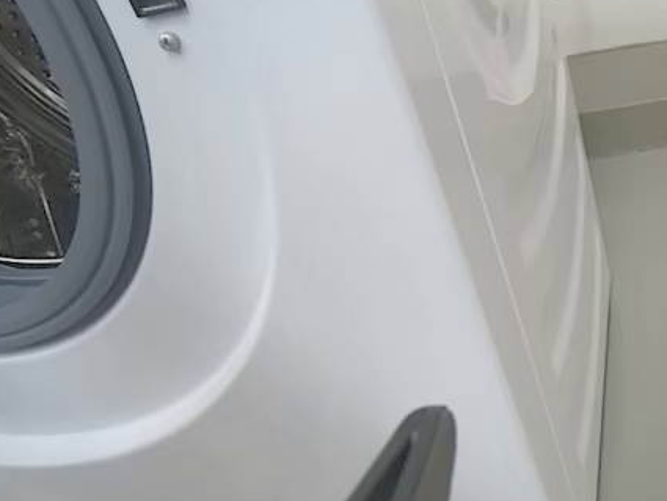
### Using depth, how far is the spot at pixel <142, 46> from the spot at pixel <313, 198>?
9.3 cm.

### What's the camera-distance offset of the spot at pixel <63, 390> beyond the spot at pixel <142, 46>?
14.9 cm.

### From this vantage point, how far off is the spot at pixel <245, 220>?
39.8 cm.

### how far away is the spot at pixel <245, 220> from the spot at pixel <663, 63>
88.0 cm.

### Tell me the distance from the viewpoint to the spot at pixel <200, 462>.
49.3 cm.

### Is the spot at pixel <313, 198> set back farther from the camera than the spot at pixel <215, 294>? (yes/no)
No.

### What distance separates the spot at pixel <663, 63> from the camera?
106.5 cm.

